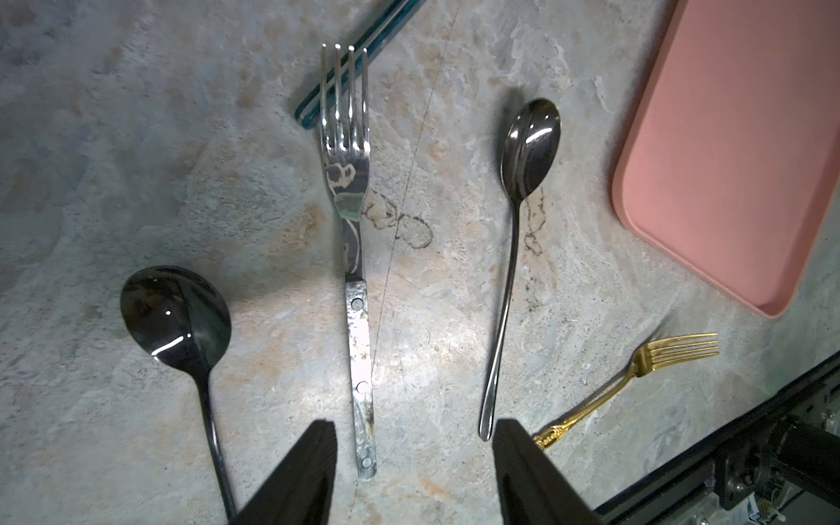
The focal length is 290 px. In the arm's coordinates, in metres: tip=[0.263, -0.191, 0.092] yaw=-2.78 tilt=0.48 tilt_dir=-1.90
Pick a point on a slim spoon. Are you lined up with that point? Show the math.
Slim spoon: at (530, 145)
Going straight down, the gripper lands at: (374, 345)
Error right in the image ≈ 0.088 m
Error up in the image ≈ 0.105 m
Image right, in the arm's axes = (cos(yaw), sin(yaw)) = (cos(-2.78), sin(-2.78)) = (-0.935, -0.354)
Image up, in the arm's axes = (-sin(yaw), cos(yaw)) = (0.354, -0.935)
Move = error right · image right + error up · image up = 0.088 · (-0.935, -0.354) + 0.105 · (0.354, -0.935) = (-0.045, -0.129) m
Goal = tip + move = (0.263, -0.191) + (-0.045, -0.129) = (0.218, -0.320) m
Distance to move = √((-0.045)² + (-0.129)²) = 0.137 m
Lined up (within 0.02 m)? 0.137 ≥ 0.02, so no
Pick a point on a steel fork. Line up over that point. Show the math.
Steel fork: at (351, 254)
Going straight down, the gripper lands at: (374, 345)
Error right in the image ≈ -0.012 m
Error up in the image ≈ 0.048 m
Image right, in the arm's axes = (cos(yaw), sin(yaw)) = (cos(-2.78), sin(-2.78)) = (-0.935, -0.354)
Image up, in the arm's axes = (-sin(yaw), cos(yaw)) = (0.354, -0.935)
Move = error right · image right + error up · image up = -0.012 · (-0.935, -0.354) + 0.048 · (0.354, -0.935) = (0.028, -0.041) m
Goal = tip + move = (0.263, -0.191) + (0.028, -0.041) = (0.291, -0.232) m
Distance to move = √(0.028² + (-0.041)²) = 0.050 m
Lined up already (within 0.02 m)? 0.050 ≥ 0.02, so no
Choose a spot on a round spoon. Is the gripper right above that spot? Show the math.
Round spoon: at (177, 314)
Going straight down, the gripper lands at: (374, 345)
Error right in the image ≈ -0.086 m
Error up in the image ≈ 0.028 m
Image right, in the arm's axes = (cos(yaw), sin(yaw)) = (cos(-2.78), sin(-2.78)) = (-0.935, -0.354)
Image up, in the arm's axes = (-sin(yaw), cos(yaw)) = (0.354, -0.935)
Move = error right · image right + error up · image up = -0.086 · (-0.935, -0.354) + 0.028 · (0.354, -0.935) = (0.090, 0.004) m
Goal = tip + move = (0.263, -0.191) + (0.090, 0.004) = (0.353, -0.187) m
Distance to move = √(0.090² + 0.004²) = 0.090 m
Lined up (within 0.02 m)? 0.090 ≥ 0.02, so no
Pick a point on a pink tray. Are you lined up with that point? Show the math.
Pink tray: at (727, 159)
Going straight down, the gripper lands at: (374, 345)
Error right in the image ≈ 0.311 m
Error up in the image ≈ 0.116 m
Image right, in the arm's axes = (cos(yaw), sin(yaw)) = (cos(-2.78), sin(-2.78)) = (-0.935, -0.354)
Image up, in the arm's axes = (-sin(yaw), cos(yaw)) = (0.354, -0.935)
Move = error right · image right + error up · image up = 0.311 · (-0.935, -0.354) + 0.116 · (0.354, -0.935) = (-0.250, -0.219) m
Goal = tip + move = (0.263, -0.191) + (-0.250, -0.219) = (0.013, -0.410) m
Distance to move = √((-0.250)² + (-0.219)²) = 0.332 m
Lined up (within 0.02 m)? 0.332 ≥ 0.02, so no
